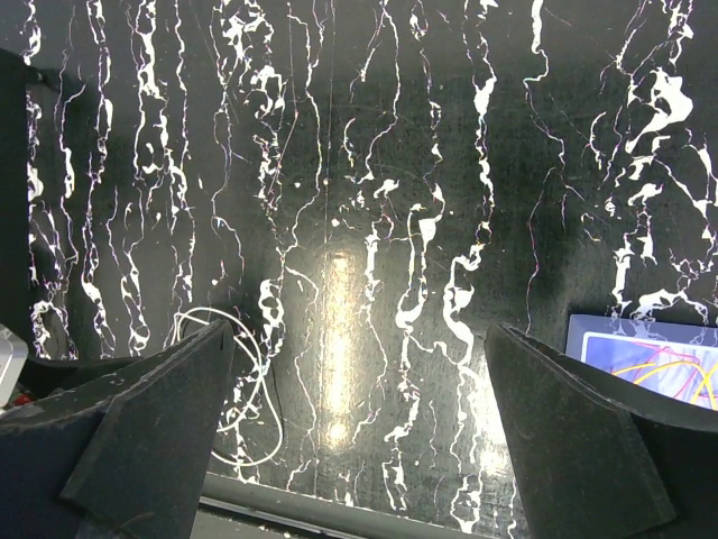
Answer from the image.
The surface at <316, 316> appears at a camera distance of 15.5 in.
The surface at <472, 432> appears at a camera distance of 14.2 in.
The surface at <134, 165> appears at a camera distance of 17.3 in.
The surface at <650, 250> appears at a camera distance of 12.2 in.
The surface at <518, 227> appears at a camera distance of 13.2 in.
